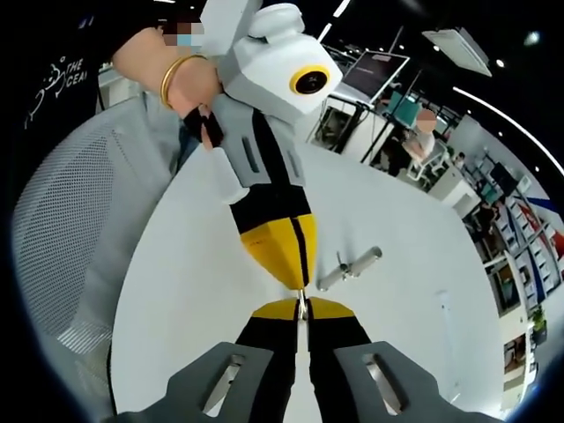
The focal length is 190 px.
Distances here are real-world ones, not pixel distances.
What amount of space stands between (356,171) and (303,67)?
18.57 inches

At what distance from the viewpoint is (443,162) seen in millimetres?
2633

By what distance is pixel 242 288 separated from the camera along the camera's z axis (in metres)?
0.213

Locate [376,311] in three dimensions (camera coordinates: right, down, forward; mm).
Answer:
(131, 150, 246)

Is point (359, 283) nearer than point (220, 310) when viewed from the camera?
No

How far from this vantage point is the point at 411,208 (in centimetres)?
51.3

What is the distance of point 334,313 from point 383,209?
0.419 meters

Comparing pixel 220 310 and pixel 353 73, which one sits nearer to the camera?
pixel 220 310

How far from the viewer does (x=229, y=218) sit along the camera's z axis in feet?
0.899

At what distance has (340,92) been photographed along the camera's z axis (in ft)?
1.655

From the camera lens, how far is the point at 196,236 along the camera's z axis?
0.235 m

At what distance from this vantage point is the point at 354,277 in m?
0.277

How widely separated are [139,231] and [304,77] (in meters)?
0.312

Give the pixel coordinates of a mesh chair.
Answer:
(80,239)

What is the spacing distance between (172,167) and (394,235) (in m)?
0.486

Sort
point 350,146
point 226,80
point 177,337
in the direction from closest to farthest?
point 226,80 → point 177,337 → point 350,146

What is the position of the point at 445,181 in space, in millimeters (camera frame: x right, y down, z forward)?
(2766, -633, 2531)

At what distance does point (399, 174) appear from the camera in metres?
2.031
